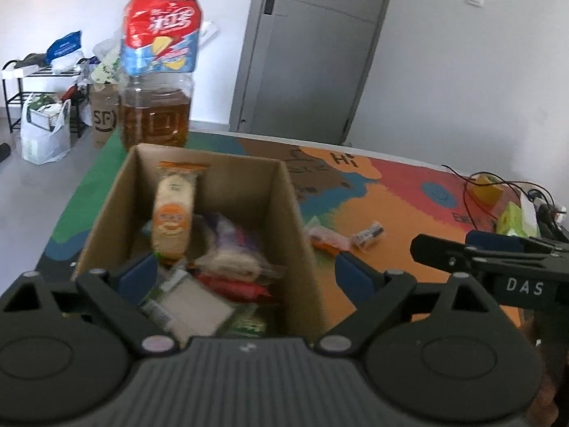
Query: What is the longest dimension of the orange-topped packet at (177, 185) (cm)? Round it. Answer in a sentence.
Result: It's 9 cm long.
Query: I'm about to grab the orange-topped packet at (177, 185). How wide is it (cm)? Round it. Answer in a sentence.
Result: I'd put it at 4 cm.
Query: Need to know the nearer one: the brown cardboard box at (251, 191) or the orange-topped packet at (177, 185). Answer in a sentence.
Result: Pretty sure it's the orange-topped packet.
